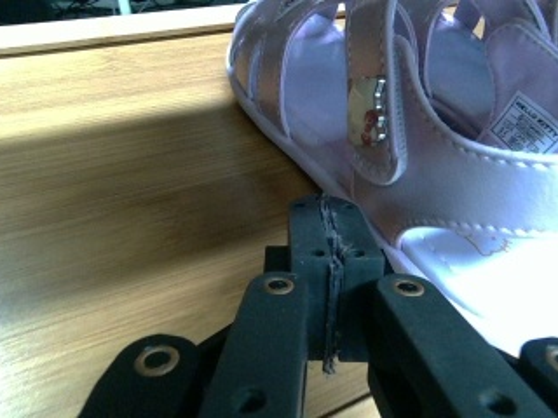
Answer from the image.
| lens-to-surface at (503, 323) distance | 4.1 inches. |
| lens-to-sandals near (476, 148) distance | 3.0 inches. |
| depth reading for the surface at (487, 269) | 4.1 inches. |
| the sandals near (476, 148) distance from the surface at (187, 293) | 3.3 inches. |
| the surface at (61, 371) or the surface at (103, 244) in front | The surface at (61, 371). |
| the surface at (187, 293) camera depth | 4.4 inches. |
